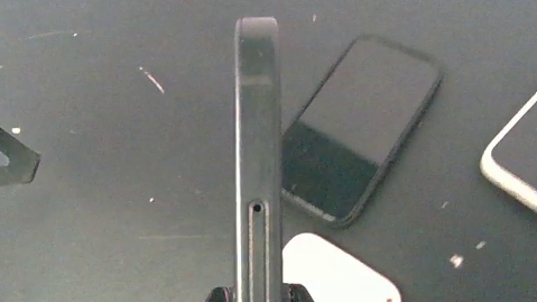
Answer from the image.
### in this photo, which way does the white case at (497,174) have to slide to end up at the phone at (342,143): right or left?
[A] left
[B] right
A

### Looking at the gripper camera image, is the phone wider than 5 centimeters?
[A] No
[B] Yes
B

